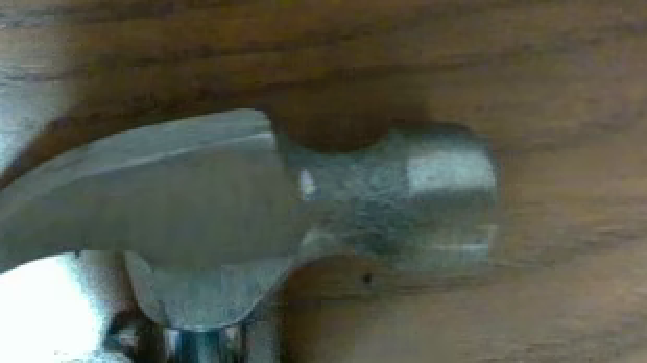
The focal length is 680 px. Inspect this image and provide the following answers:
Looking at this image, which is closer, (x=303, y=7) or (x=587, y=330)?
(x=303, y=7)

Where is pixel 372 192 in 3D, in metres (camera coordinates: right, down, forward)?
(0.005, 0.001, 0.072)

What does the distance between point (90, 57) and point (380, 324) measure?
0.052 meters

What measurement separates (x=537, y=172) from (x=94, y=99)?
55 mm

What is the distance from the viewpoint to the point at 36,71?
74 mm

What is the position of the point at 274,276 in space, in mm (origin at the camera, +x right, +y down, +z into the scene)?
(-5, 10, 71)

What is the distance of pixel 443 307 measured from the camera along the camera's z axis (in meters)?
0.096

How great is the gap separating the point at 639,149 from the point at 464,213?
3.1cm

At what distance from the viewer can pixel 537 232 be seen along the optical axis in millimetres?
93

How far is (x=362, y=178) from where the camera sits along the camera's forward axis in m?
0.072

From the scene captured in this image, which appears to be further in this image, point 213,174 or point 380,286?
point 380,286

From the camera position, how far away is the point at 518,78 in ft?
0.275

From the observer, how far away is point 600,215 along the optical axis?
0.306 feet

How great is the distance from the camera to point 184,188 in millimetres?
68

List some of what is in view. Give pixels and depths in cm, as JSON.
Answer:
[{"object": "hammer", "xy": [222, 207], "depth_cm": 6.8}]

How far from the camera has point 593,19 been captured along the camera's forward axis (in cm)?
8.2
